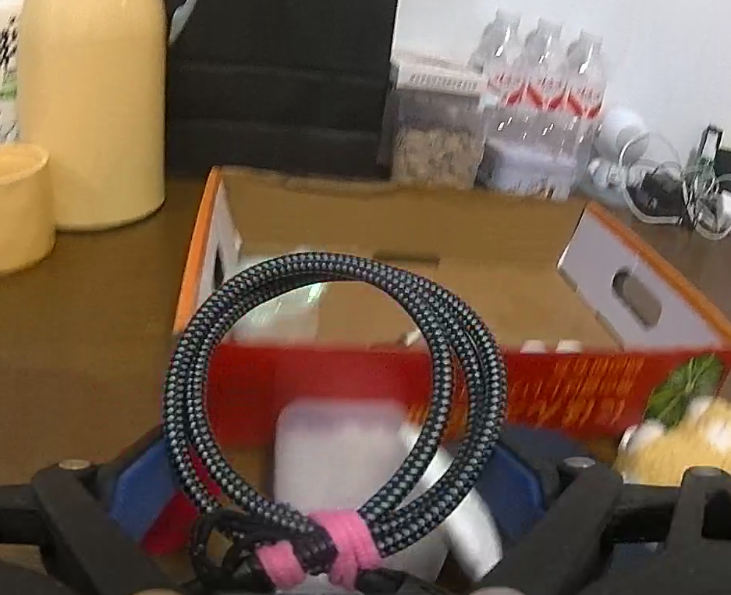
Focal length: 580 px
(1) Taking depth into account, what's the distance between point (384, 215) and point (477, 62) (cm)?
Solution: around 34.9cm
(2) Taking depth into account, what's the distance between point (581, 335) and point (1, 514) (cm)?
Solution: around 42.2cm
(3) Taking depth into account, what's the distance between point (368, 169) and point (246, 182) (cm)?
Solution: around 22.7cm
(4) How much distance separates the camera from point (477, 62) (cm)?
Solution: around 69.6cm
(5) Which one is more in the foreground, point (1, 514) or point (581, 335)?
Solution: point (1, 514)
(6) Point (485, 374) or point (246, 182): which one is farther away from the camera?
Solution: point (246, 182)
